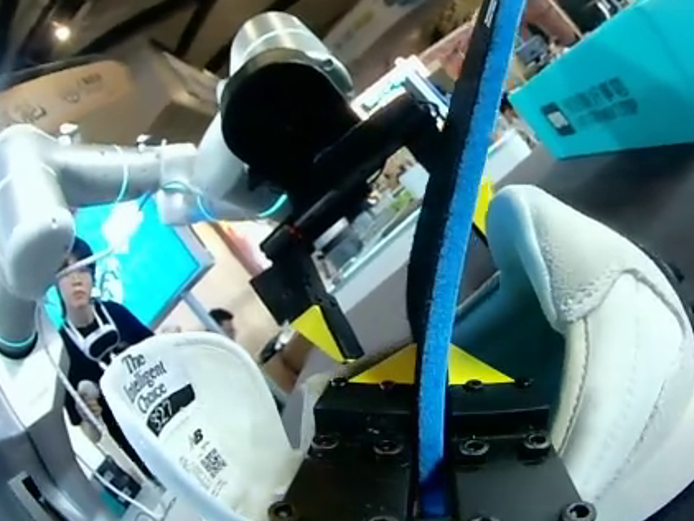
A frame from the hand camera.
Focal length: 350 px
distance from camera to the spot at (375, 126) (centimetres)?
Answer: Roughly 19.2 centimetres
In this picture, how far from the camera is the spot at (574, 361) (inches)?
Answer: Roughly 2.8 inches
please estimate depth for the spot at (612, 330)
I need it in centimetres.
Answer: Roughly 6.9 centimetres
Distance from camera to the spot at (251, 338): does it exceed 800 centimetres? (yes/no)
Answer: No
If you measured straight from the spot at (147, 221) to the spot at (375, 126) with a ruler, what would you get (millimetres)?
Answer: Roughly 1467 millimetres
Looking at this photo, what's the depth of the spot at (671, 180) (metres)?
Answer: Roughly 0.188 metres
